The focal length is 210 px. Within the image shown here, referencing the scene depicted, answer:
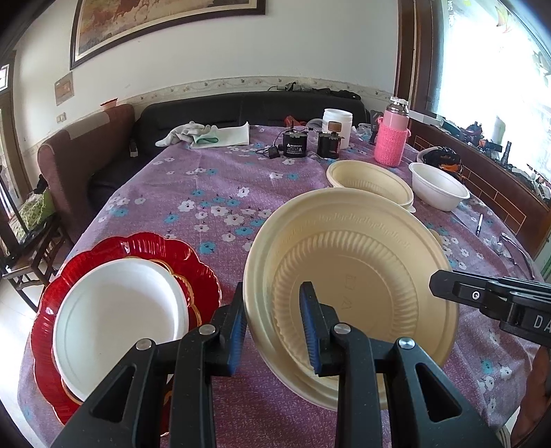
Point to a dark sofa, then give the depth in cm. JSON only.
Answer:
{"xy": [241, 108], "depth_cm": 136.8}

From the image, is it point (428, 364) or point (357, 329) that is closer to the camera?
point (428, 364)

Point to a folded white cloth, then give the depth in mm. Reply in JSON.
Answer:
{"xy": [235, 135], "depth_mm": 628}

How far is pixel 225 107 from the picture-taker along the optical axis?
1362 mm

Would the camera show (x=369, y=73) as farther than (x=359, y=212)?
Yes

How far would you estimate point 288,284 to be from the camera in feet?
0.47

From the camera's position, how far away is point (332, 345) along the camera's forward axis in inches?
2.76

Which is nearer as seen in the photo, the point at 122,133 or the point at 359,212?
the point at 359,212

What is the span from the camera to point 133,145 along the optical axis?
4.269 ft

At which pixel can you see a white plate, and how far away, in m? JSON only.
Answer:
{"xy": [120, 322], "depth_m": 0.136}

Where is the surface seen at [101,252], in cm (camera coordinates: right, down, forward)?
(-18.9, 2.8, 17.4)

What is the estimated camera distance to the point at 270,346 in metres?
0.08

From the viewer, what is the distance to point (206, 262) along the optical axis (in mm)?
229

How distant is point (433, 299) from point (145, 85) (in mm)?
2108

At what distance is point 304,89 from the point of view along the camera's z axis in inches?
57.98

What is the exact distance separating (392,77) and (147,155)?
2.21 metres

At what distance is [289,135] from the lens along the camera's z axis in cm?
47.3

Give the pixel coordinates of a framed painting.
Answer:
[164, 22]

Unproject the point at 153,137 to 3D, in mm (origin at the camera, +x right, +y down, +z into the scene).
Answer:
(-912, -661, 1329)

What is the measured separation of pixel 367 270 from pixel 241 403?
0.472ft

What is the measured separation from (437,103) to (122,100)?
263.4 cm

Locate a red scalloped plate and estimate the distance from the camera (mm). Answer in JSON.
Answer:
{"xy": [137, 252], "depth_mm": 186}

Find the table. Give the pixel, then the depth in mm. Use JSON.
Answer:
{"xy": [221, 178], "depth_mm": 376}
